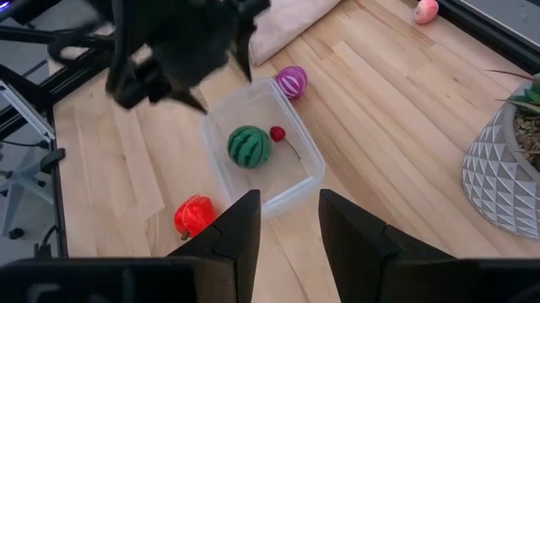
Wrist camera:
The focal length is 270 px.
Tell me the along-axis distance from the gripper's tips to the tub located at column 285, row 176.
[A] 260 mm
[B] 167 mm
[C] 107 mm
A
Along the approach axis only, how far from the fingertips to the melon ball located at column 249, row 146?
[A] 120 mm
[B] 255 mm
B
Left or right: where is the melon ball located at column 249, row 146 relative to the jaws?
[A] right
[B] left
B
